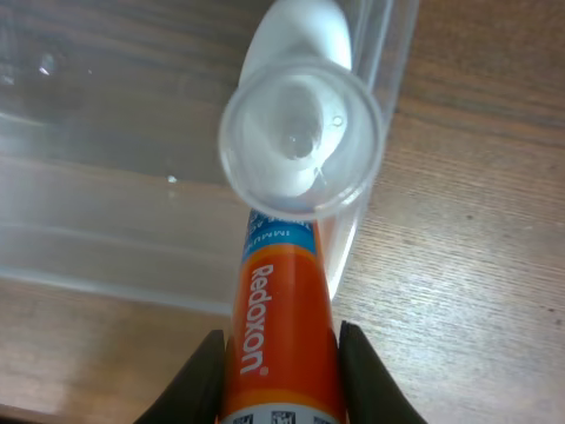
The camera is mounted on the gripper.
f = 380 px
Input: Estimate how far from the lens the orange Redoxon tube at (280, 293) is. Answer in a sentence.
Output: In this image, the depth of the orange Redoxon tube at (280, 293) is roughly 8.9 centimeters.
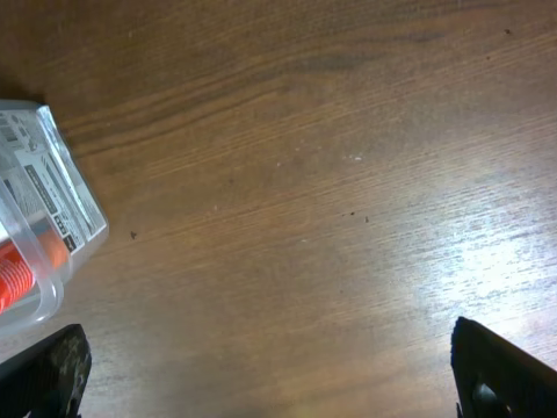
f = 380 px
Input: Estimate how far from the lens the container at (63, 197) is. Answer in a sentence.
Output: In this image, the depth of the container at (63, 197) is roughly 22.7 centimeters.
